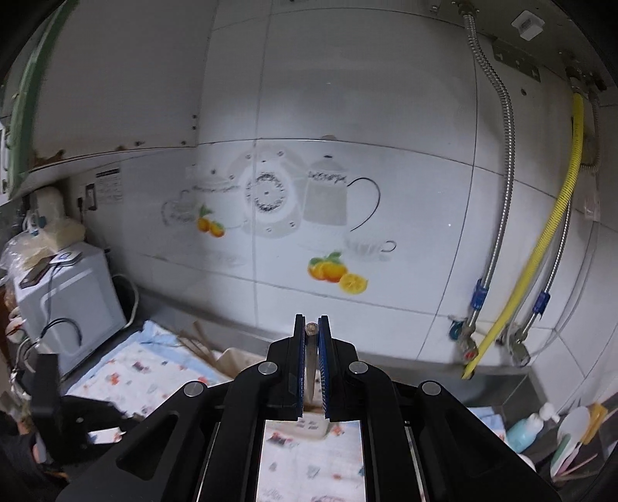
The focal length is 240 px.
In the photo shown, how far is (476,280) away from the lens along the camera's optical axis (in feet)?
1.038

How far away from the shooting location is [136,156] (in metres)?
0.401

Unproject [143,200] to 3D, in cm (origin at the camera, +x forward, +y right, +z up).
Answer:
(44.0, -38.1, 14.4)

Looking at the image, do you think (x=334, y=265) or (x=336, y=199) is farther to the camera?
(x=334, y=265)

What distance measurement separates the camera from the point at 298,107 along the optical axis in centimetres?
29.5

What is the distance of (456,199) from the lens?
28.4 cm

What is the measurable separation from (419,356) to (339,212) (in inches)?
12.31

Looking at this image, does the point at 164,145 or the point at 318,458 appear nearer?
the point at 164,145

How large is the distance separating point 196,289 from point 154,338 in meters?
0.208

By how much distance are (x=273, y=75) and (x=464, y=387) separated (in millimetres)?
678

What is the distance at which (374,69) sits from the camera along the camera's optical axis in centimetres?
24.3

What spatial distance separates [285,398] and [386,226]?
30.3 cm

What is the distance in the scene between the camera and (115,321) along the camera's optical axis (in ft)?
1.626

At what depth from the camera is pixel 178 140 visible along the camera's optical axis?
31.2cm

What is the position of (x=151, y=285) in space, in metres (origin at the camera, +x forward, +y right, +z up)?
(0.540, -0.423, -0.061)

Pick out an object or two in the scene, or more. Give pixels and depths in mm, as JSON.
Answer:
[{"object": "thin chopstick", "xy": [311, 348], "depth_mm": 112}, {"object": "tiled wall", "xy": [348, 97], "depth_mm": 272}]

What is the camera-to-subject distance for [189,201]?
405mm

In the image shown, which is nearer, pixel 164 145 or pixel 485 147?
pixel 485 147
